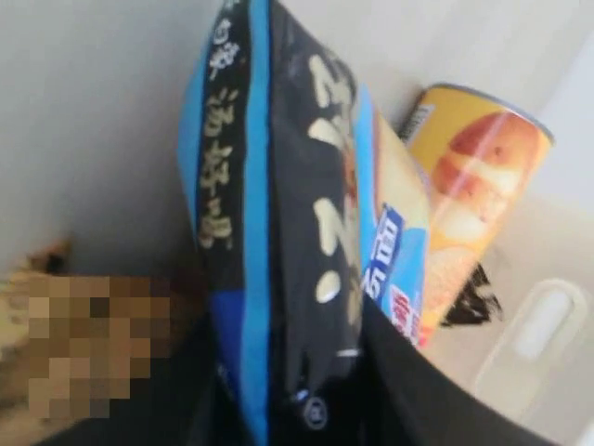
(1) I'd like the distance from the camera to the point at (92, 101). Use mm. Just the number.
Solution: 114
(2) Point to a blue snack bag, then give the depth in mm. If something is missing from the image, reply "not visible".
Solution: (279, 186), 71 millimeters
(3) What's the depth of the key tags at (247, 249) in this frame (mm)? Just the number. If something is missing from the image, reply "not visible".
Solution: not visible
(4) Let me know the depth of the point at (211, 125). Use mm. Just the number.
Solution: 76
